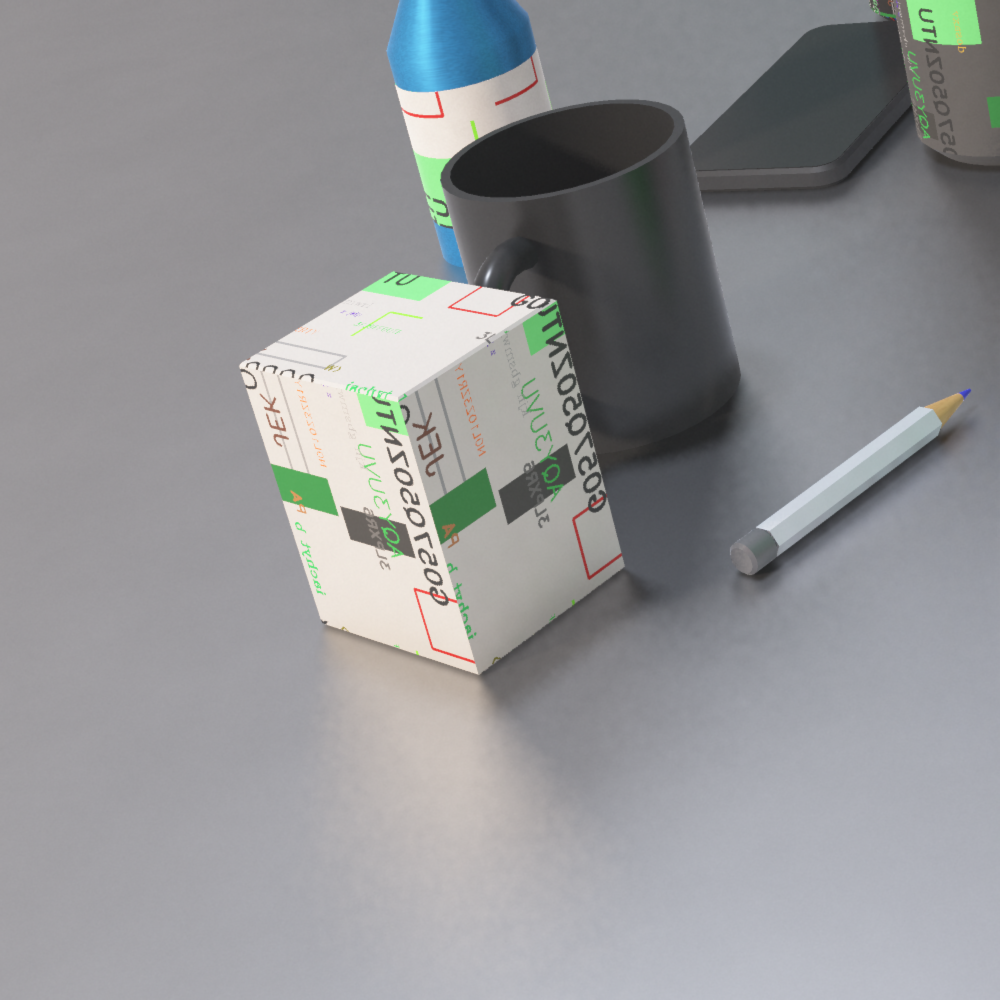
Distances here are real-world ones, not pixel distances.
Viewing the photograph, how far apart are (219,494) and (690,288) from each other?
0.529ft

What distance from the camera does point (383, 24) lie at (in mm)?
1202

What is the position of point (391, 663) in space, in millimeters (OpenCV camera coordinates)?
(-28, 43, 680)

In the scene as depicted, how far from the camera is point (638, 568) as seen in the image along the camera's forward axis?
0.69 meters

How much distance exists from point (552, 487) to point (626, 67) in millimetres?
431

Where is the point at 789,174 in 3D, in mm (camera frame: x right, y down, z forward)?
(100, -113, 897)

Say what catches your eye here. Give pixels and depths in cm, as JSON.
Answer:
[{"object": "phone", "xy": [809, 113], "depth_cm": 93.9}, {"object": "mug", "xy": [605, 257], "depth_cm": 72.9}]

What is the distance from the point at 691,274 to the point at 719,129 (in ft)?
0.70

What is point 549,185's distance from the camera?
791mm

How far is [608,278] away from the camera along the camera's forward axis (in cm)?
73.2

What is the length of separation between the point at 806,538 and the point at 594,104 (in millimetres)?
169

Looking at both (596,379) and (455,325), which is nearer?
(455,325)

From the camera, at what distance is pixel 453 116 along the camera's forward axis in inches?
34.65

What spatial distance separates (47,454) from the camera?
2.812ft

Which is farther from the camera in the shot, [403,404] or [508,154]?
[508,154]

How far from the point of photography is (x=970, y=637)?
2.043 feet

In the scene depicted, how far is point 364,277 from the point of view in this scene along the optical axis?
927 millimetres

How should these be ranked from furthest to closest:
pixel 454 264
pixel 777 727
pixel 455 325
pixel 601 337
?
pixel 454 264, pixel 601 337, pixel 455 325, pixel 777 727
